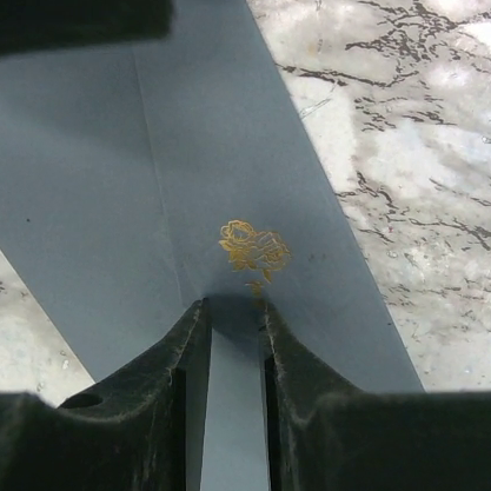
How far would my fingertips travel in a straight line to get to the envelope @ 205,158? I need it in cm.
5.0

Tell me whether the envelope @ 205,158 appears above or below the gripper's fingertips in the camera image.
above

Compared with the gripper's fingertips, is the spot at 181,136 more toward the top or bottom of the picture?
top

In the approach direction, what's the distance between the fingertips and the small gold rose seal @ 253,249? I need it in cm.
1.4

